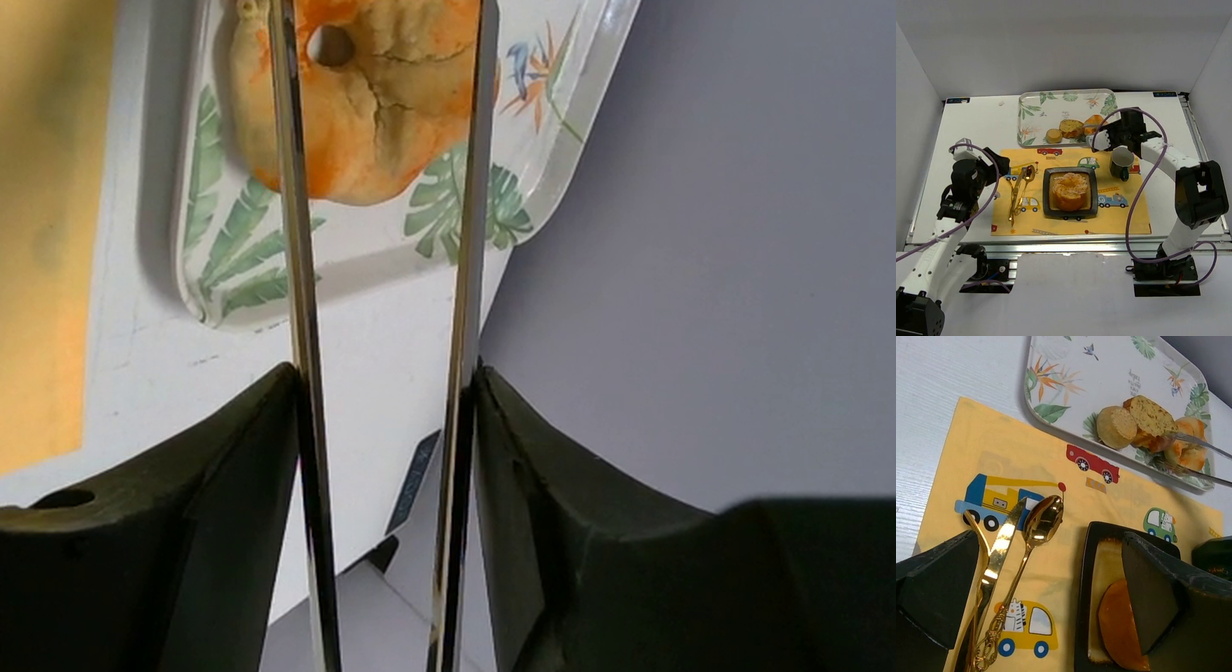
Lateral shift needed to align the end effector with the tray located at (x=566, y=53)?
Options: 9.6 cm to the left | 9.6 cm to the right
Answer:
9.6 cm to the right
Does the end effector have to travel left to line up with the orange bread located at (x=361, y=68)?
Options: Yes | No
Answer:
Yes
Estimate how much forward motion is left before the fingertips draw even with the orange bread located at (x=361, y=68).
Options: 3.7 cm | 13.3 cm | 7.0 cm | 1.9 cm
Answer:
13.3 cm
